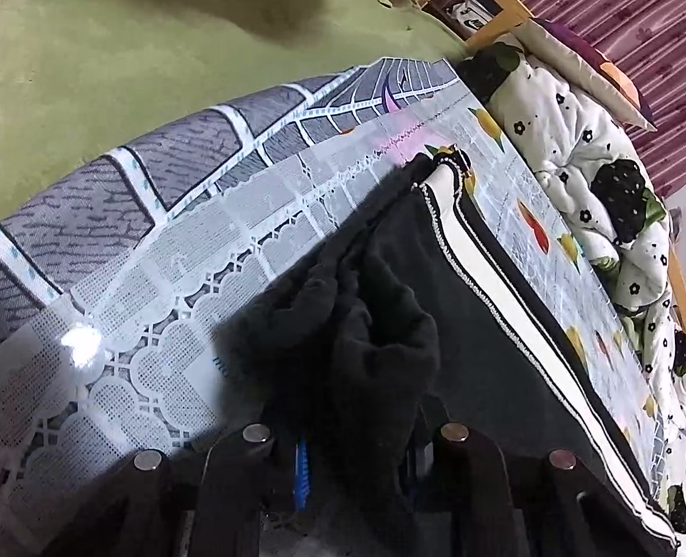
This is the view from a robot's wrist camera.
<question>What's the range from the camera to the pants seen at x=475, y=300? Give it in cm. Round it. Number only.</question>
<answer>20</answer>
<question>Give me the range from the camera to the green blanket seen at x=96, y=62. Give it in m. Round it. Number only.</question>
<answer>0.10</answer>
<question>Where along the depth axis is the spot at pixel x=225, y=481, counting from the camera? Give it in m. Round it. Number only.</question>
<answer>0.06</answer>
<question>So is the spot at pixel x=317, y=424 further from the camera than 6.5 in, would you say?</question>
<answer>no</answer>
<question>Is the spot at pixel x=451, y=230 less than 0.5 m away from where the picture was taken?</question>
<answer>yes</answer>
